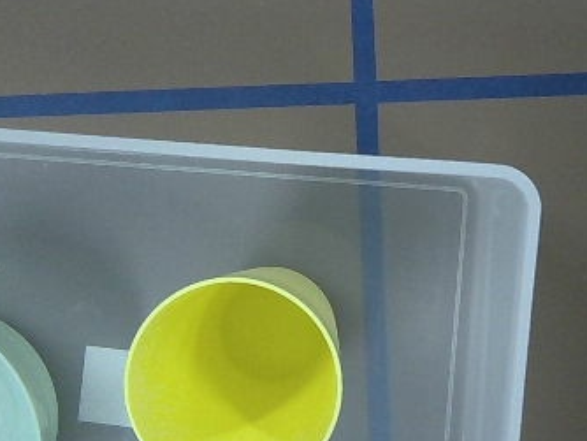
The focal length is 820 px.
Give a pixel on a white label, and its distance along the optical axis in inches.

(104, 387), 15.5 inches

Find the tape crossing. Give the pixel, then the depth in inches.

(361, 93), 14.2 inches

So how far away from us is the cup located at (232, 383) in this picture? In inches, please. Answer in a sentence.

In this image, the depth of the cup located at (232, 383) is roughly 14.5 inches.

Say the depth of the point at (436, 46). In inches, please. Answer in a sentence.

Seen from the camera, the point at (436, 46) lies at a depth of 13.9 inches.

